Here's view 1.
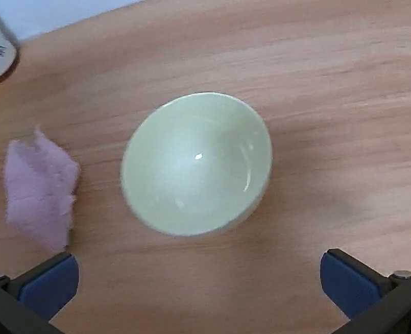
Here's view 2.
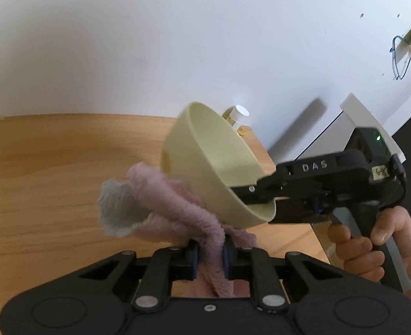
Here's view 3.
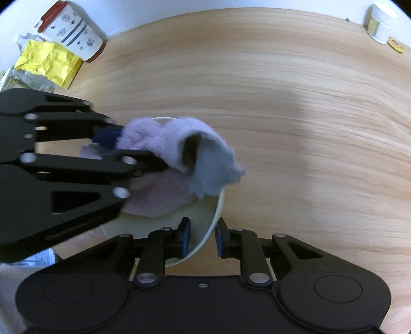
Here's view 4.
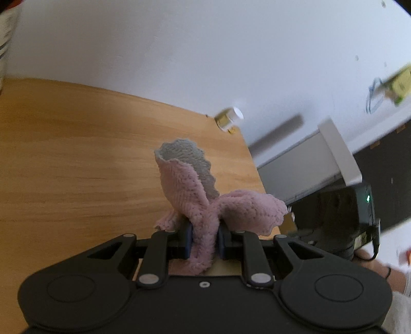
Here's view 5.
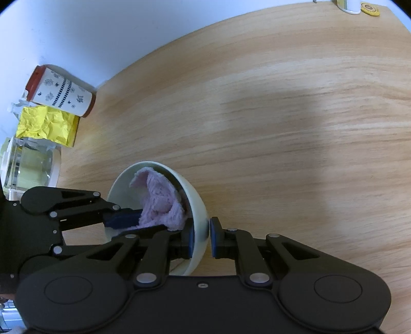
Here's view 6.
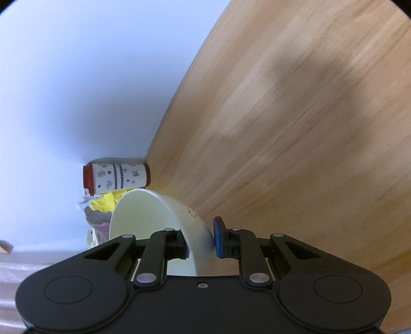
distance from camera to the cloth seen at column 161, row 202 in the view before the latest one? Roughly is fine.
Around 15 centimetres.
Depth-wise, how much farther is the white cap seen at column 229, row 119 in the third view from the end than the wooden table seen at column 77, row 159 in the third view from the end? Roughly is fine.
Around 29 centimetres.
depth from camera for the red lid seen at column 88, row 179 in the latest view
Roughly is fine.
Around 40 centimetres.
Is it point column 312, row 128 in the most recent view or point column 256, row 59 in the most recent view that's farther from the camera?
Point column 256, row 59 in the most recent view.
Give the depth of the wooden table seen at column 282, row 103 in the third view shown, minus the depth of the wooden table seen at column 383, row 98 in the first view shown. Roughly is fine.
-15 centimetres.
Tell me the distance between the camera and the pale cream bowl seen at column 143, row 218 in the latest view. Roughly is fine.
Around 19 centimetres.
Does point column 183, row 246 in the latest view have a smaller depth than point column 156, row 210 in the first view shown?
Yes.
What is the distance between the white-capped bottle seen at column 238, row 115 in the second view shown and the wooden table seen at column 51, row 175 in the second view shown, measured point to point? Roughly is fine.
Around 40 centimetres.
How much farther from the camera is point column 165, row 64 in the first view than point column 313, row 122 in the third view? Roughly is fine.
25 centimetres.
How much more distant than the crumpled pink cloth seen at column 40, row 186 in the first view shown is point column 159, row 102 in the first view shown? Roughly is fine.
Around 6 centimetres.
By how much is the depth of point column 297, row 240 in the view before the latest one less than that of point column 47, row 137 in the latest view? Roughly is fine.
15 centimetres.
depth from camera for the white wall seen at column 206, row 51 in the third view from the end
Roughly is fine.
Around 33 centimetres.
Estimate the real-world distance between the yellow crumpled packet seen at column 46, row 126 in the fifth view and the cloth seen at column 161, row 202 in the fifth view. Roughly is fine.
Around 43 centimetres.
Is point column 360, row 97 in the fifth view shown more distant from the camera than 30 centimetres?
No.
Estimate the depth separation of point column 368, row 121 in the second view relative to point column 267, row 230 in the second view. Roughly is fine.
Around 11 centimetres.
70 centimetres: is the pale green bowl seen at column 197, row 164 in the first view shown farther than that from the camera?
No.
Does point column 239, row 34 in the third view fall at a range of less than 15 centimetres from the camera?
No.
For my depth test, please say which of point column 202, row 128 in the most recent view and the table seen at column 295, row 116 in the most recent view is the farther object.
Point column 202, row 128 in the most recent view.
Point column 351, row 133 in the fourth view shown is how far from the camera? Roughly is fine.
Around 101 centimetres.
